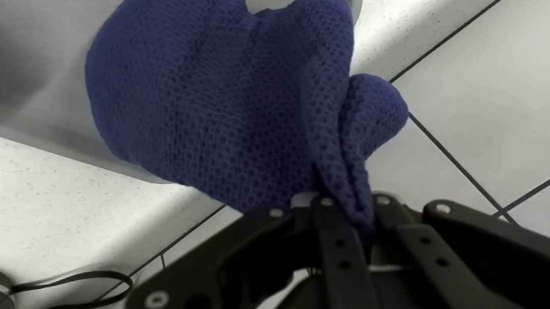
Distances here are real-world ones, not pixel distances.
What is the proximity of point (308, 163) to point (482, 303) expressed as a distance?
0.292 feet

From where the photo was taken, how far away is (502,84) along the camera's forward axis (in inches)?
15.71

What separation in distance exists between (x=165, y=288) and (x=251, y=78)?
11.8 centimetres

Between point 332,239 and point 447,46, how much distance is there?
1.409 feet

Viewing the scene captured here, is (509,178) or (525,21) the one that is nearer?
(509,178)

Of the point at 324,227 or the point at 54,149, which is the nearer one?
the point at 324,227

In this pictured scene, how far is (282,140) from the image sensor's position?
16.3cm

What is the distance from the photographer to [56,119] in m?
0.33

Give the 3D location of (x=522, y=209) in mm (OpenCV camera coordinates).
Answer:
(231, 52, 347)

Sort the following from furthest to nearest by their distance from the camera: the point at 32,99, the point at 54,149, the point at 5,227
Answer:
the point at 5,227 → the point at 54,149 → the point at 32,99

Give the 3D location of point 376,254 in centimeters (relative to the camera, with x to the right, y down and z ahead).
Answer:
(3.2, 3.2, 11.7)

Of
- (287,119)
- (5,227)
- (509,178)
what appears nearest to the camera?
(287,119)

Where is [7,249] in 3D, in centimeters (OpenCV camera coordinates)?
(-31.4, 11.2, 42.5)

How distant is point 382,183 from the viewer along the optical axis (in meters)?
0.43

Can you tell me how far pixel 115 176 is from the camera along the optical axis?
40.8 centimetres

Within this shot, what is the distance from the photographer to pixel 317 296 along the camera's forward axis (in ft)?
0.28

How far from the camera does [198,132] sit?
0.17m

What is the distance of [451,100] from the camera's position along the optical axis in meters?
0.42

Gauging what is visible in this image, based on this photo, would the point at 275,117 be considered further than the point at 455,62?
No

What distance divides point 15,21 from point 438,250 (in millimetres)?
307

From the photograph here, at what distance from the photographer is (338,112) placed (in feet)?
0.48

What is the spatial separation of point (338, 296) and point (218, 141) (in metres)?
0.10

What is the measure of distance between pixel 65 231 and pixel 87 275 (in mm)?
103
